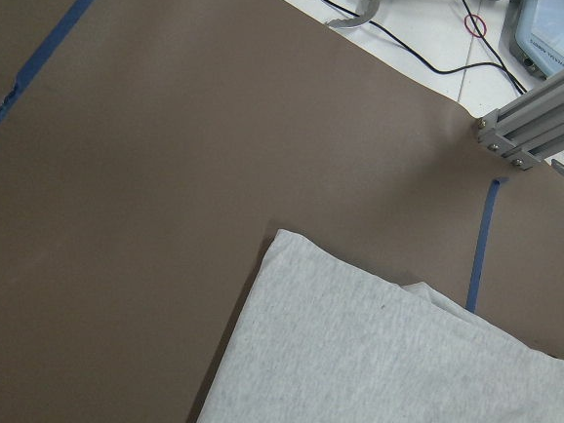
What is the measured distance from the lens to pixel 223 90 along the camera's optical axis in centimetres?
37.3

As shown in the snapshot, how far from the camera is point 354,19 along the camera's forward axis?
57.4cm

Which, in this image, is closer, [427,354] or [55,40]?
[55,40]

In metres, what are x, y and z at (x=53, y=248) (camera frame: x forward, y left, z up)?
(0.291, 0.147, -0.023)

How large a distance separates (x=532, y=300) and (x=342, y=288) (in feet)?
0.67

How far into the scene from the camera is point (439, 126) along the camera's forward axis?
44.9 cm

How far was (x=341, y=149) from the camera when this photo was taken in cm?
39.9

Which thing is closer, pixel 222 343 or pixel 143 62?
pixel 222 343

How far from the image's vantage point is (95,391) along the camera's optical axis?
276 millimetres

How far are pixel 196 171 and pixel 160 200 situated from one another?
36mm

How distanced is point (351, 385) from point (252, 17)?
32.1cm

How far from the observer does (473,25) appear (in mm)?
692

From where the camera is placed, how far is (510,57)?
700 millimetres

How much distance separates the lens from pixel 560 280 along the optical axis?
0.45 m

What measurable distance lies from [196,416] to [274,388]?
55mm

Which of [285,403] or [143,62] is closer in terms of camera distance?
[285,403]

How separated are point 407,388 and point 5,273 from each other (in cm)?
29.5

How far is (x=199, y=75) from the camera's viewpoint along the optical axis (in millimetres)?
369

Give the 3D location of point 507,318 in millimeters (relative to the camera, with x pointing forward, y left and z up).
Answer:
(409, -205, -97)

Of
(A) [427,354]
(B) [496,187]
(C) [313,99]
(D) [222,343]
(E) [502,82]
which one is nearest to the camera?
(D) [222,343]

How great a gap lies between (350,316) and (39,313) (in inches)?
8.51

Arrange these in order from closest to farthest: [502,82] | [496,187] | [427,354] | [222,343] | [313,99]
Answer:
[222,343] → [427,354] → [313,99] → [496,187] → [502,82]

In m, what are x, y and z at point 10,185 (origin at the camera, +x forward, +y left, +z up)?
(0.293, 0.175, 0.017)
